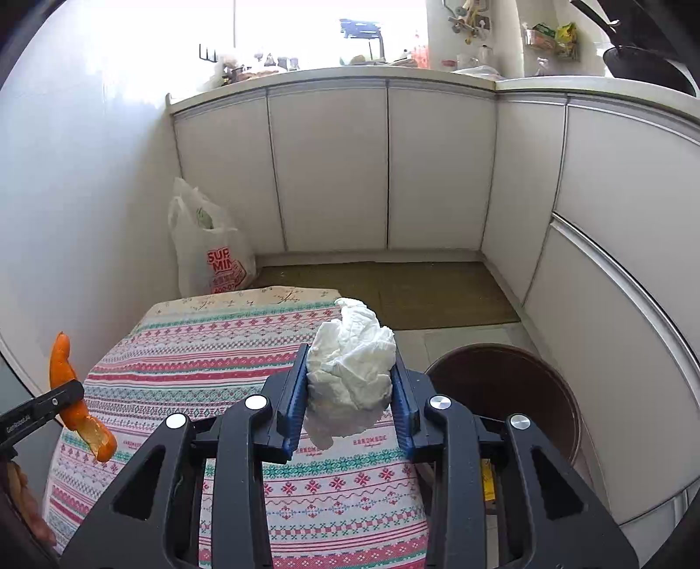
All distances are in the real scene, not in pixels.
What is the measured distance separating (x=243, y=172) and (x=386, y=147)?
1.731 feet

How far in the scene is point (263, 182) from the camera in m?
0.91

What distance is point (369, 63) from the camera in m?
0.96

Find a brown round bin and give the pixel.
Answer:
(551, 390)

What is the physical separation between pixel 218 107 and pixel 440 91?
0.79 meters

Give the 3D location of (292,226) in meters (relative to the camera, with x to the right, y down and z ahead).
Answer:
(-0.226, -0.231, 1.026)

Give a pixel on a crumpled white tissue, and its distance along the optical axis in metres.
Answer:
[350, 368], 0.094 metres

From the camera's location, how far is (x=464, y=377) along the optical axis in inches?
15.48

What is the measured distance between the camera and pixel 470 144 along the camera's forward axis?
81.4cm

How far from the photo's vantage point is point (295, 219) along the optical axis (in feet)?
3.30

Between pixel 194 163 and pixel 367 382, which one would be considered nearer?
pixel 367 382

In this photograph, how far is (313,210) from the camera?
0.99 meters

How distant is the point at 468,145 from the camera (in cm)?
81.9

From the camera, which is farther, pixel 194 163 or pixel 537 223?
pixel 194 163

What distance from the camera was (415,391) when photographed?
0.278 ft

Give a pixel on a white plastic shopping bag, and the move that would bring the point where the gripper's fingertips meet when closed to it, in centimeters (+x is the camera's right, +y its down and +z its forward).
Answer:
(210, 253), offset (-48.8, -14.9, 72.2)

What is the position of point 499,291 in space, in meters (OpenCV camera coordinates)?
(0.594, 0.023, 0.959)

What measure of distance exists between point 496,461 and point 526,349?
2.785 ft

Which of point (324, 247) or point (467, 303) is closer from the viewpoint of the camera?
point (467, 303)

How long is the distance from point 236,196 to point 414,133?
2.291ft
